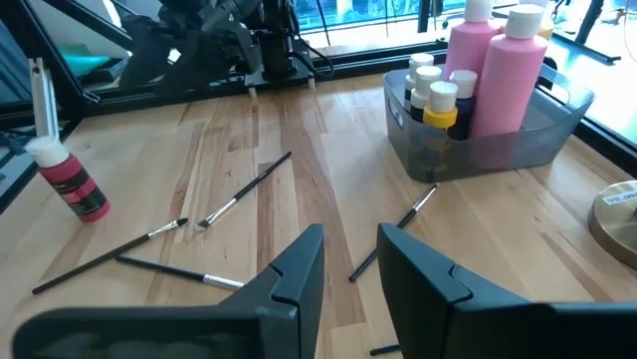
Input: Left or right of the gripper: the small red bottle?
Output: Left.
Input: Side of the grey tray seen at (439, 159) with respect to the end effector: left or right?
Output: Right.
Input: How far does the white cap seen at (50, 154) sit from the gripper fingertips, in centimetres?
Output: Around 34.9 centimetres.
Input: camera to the grey tray distance pls
Answer in centimetres.
Output: Around 34.2 centimetres.
Input: Along the approach direction, how far is the small red bottle past the fingertips, in centimetres?
Output: Around 21.0 centimetres.
